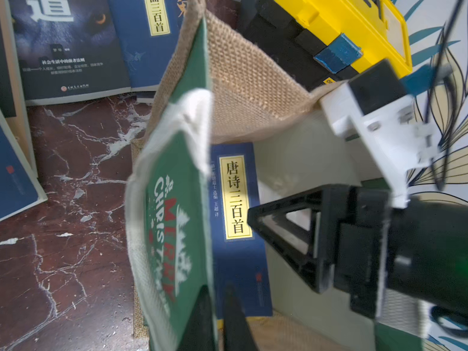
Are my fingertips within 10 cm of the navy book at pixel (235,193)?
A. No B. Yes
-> A. No
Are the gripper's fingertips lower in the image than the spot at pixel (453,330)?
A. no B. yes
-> A. no
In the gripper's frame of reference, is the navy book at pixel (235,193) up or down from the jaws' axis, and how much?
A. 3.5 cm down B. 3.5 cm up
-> A. 3.5 cm down
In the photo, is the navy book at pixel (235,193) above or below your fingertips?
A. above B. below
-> A. above
